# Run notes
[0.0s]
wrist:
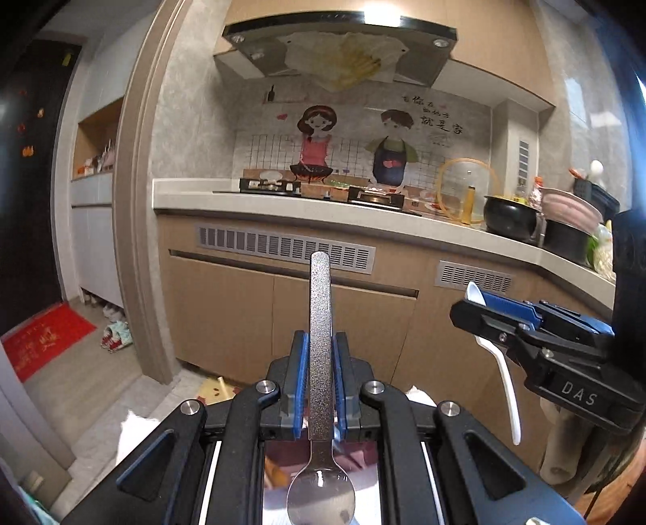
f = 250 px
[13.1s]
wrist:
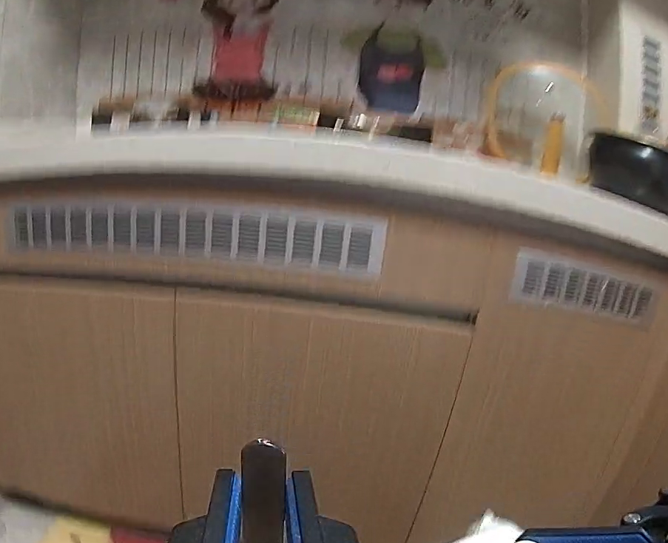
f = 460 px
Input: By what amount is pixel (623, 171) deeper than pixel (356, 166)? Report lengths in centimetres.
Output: 10.8 centimeters farther.
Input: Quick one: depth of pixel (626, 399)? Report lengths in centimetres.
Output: About 68.3 centimeters from the camera.
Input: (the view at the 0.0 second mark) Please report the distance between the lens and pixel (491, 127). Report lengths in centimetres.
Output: 92.0 centimeters from the camera.
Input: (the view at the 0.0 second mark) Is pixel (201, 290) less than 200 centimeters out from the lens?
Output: Yes.
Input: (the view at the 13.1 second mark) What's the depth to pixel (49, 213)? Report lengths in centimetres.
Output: Pixel (49, 213) sits about 60.2 centimeters away.
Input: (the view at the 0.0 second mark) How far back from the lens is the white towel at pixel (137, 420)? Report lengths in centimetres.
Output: About 28.7 centimeters from the camera.
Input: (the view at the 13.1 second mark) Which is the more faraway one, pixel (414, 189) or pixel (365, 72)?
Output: Pixel (365, 72) is deeper.
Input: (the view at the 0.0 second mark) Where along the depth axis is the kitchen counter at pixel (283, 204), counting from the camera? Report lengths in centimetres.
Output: About 66.4 centimeters.
